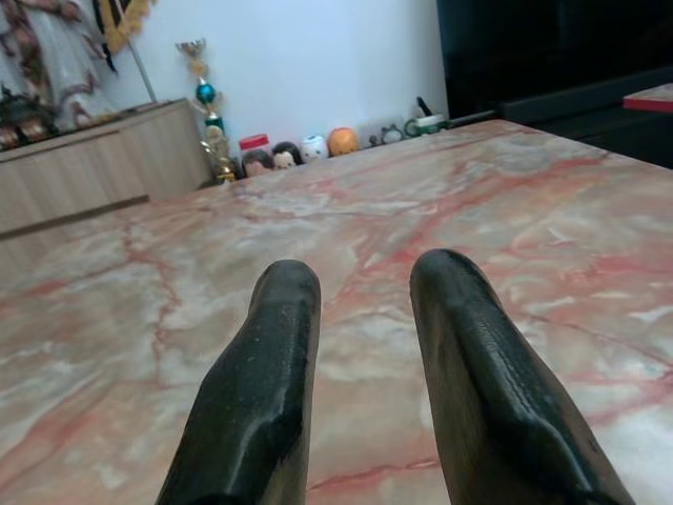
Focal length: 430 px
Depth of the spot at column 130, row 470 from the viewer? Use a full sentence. In camera coordinates, the spot at column 130, row 470 has a depth of 25.1 centimetres.
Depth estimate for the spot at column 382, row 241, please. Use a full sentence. The distance from the camera to the spot at column 382, row 241 is 45.8 centimetres.
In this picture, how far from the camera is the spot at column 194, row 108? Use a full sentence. The depth of the spot at column 194, row 108 is 139.2 centimetres.
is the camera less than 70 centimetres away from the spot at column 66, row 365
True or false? True.
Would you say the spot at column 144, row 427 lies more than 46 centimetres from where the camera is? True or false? False.
